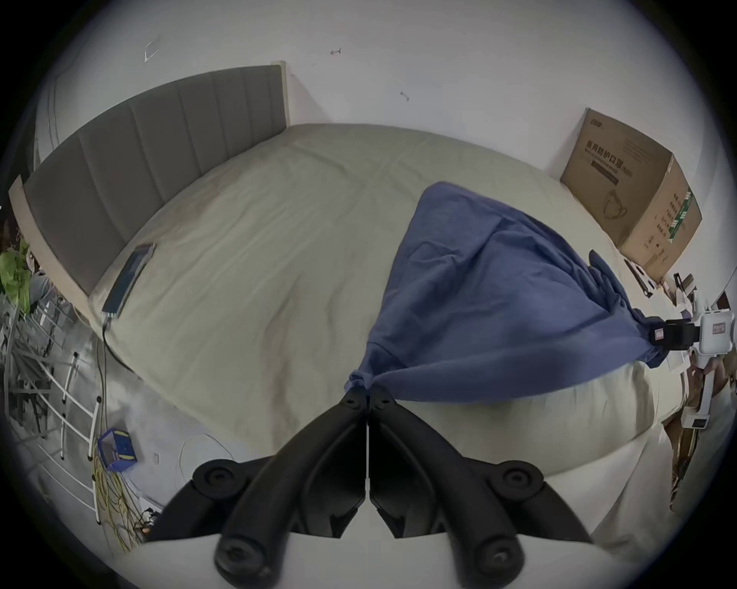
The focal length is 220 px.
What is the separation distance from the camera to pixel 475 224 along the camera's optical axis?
30.8 centimetres

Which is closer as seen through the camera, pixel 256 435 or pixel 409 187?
pixel 256 435

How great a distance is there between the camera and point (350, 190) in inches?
15.08

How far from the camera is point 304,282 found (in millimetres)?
249

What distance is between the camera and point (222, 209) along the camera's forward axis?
0.35 metres

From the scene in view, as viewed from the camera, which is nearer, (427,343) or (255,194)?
(427,343)

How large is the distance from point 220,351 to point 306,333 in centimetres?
9.8

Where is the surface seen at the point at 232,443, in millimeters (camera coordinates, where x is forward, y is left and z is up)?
(139, 121, -131)

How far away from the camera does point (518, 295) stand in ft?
0.79

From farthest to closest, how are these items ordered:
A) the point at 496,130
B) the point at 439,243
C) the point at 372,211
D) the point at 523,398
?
the point at 496,130
the point at 372,211
the point at 439,243
the point at 523,398

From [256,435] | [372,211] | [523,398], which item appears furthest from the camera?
[372,211]

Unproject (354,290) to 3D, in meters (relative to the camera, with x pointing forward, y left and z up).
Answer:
(0.245, 0.017, 0.006)

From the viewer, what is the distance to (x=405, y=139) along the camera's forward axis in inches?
26.50

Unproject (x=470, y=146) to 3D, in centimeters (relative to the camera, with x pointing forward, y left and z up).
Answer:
(74.7, -44.9, 66.0)

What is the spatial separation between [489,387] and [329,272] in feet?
0.68

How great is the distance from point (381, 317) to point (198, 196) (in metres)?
0.54

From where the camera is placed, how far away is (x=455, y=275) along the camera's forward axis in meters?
0.24

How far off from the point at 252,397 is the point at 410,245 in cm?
25.9

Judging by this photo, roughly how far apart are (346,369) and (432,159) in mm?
613

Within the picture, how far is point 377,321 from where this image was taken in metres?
0.20

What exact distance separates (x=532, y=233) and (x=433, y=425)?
1.182 feet

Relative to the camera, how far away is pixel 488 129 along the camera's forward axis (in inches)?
29.18

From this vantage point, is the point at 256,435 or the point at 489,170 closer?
the point at 256,435
